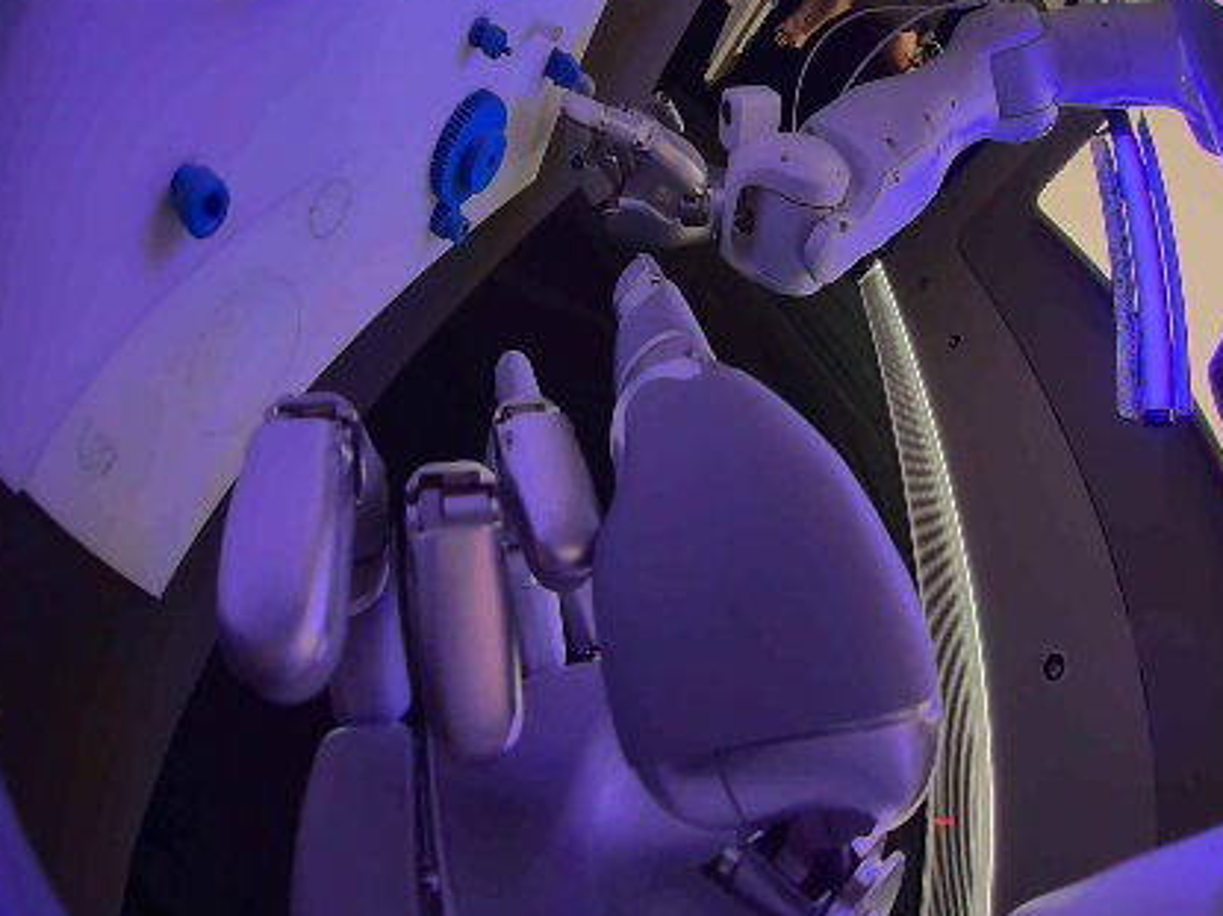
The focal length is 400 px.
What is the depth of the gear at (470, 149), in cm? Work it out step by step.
True span ≈ 5.8 cm
Endpoints: (444, 204), (496, 99)
Apparent span = √((496 − 444)² + (204 − 99)²) = 117 px
Distance from the camera = focal length × true span ÷ apparent span = 400 × 5.8 ÷ 117 = 19.8 cm
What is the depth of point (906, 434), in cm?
166.7
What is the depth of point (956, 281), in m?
1.803
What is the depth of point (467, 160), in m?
0.199
